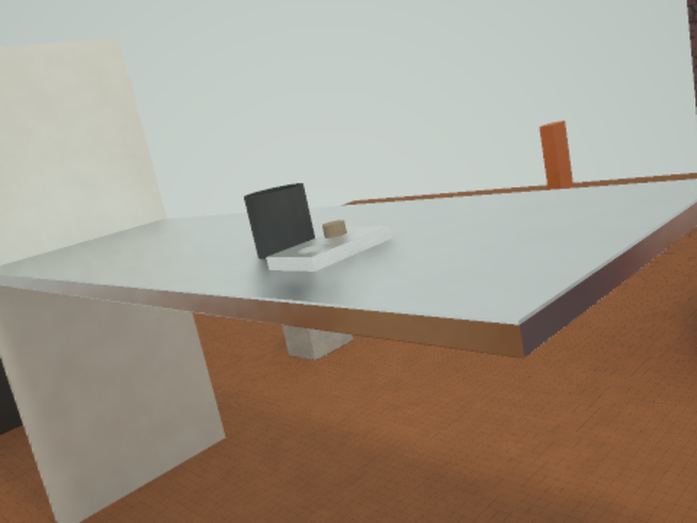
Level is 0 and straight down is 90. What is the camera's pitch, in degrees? 12 degrees
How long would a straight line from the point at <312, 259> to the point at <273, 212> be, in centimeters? 14.9 centimetres
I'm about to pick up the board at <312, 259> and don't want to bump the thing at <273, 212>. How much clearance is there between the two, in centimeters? 2.4 centimetres
